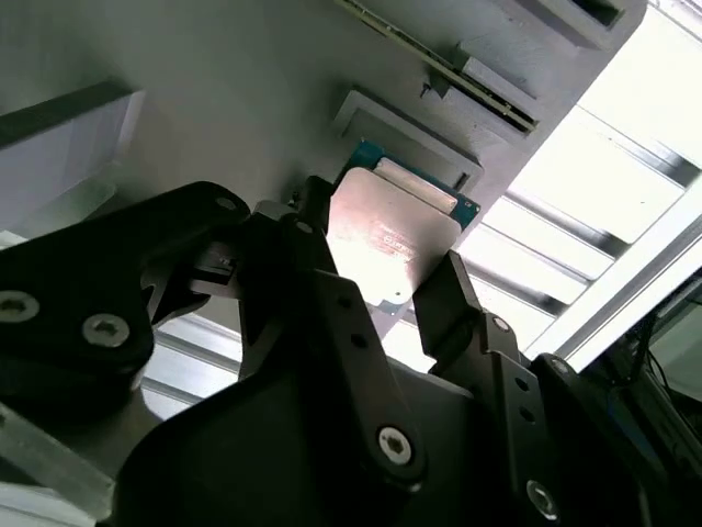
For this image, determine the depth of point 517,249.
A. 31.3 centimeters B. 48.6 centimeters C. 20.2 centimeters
C
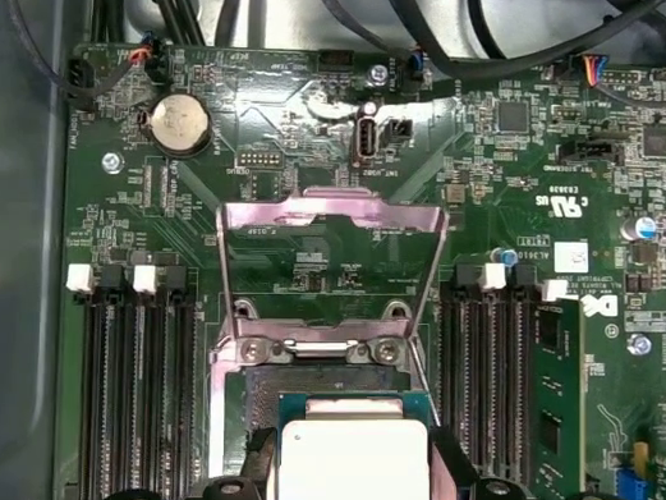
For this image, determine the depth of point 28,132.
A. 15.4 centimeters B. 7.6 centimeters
A
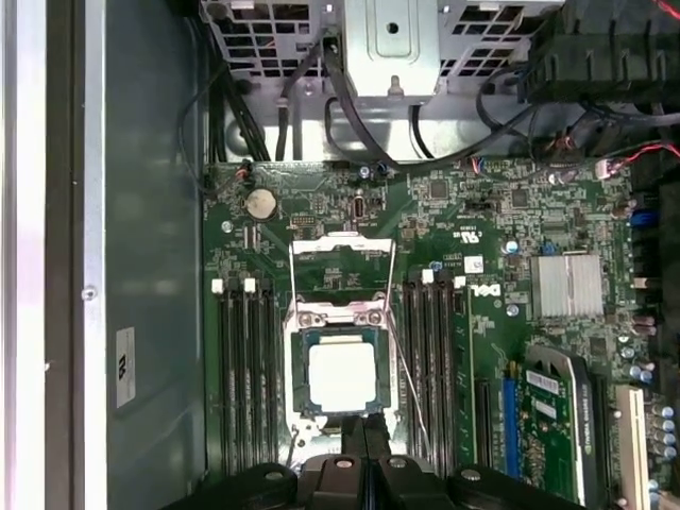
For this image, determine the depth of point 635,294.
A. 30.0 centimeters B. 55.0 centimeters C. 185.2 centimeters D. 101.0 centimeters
A
